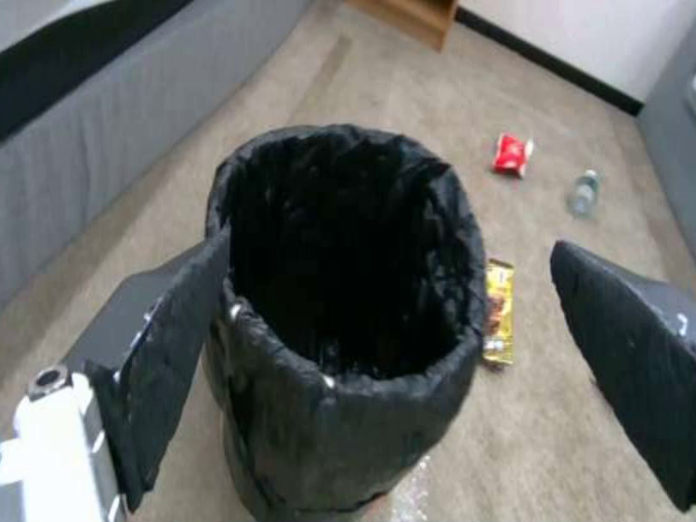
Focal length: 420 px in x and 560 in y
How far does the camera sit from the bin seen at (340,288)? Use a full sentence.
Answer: The bin seen at (340,288) lies at roughly 0.552 meters from the camera.
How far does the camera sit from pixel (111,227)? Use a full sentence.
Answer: Pixel (111,227) lies at roughly 0.643 meters from the camera.
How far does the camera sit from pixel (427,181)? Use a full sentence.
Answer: Pixel (427,181) lies at roughly 0.449 meters from the camera.
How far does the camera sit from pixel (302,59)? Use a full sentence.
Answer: Pixel (302,59) lies at roughly 1.109 meters from the camera.
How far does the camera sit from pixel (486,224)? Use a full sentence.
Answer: Pixel (486,224) lies at roughly 0.934 meters from the camera.
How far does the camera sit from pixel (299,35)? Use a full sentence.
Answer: Pixel (299,35) lies at roughly 1.179 meters from the camera.
